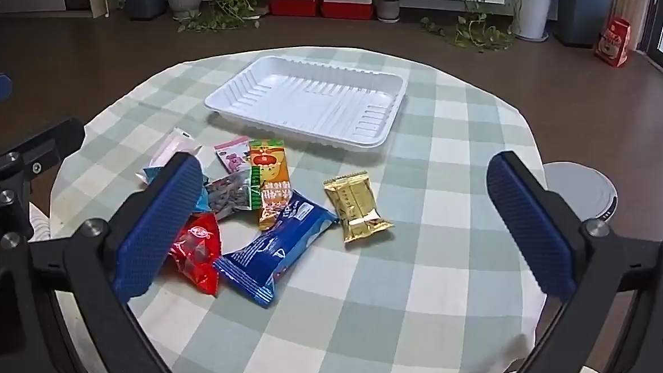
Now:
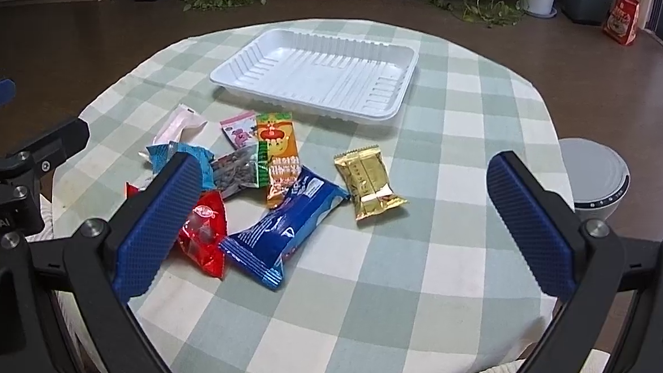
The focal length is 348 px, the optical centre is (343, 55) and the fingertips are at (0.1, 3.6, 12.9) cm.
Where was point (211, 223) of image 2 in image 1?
[206, 243]
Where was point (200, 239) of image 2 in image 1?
[195, 258]
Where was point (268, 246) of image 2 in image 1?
[260, 265]
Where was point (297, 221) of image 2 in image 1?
[288, 243]
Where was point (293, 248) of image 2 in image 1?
[284, 268]
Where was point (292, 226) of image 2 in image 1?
[284, 247]
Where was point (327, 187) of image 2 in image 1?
[317, 211]
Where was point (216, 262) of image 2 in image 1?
[210, 280]
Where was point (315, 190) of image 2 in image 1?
[305, 214]
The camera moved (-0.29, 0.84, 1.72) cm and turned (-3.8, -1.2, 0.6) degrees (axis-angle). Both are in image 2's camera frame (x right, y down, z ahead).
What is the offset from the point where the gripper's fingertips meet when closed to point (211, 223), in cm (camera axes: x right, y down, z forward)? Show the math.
Match in image 1: (206, 243)
Lens distortion: too large to triangulate
Depth by eye ≈ 26.0 cm
Right of the camera ≈ -11.4 cm
Down from the camera ≈ 14.5 cm
Offset = (right, down, depth) − fingertips = (-11.4, 14.5, 26.0) − (0.1, 3.6, 12.9) = (-11.5, 10.9, 13.1) cm
Between the fingers? no
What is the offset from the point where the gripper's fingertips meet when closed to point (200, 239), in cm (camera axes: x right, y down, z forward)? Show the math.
Match in image 1: (195, 258)
Lens distortion: too large to triangulate
Depth by eye ≈ 25.0 cm
Right of the camera ≈ -12.3 cm
Down from the camera ≈ 15.7 cm
Offset = (right, down, depth) − fingertips = (-12.3, 15.7, 25.0) − (0.1, 3.6, 12.9) = (-12.4, 12.1, 12.1) cm
Between the fingers? no
